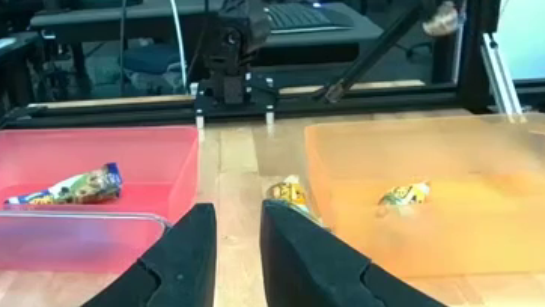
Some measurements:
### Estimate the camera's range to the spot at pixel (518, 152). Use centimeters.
55.9 centimeters

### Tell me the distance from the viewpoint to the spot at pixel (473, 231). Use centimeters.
38.9 centimeters

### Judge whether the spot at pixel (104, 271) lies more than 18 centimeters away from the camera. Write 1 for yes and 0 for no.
1

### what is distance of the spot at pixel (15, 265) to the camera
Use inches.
15.6 inches

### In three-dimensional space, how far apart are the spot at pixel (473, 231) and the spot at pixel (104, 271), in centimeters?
29.1 centimeters

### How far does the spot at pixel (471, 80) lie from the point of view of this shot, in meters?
0.775 meters

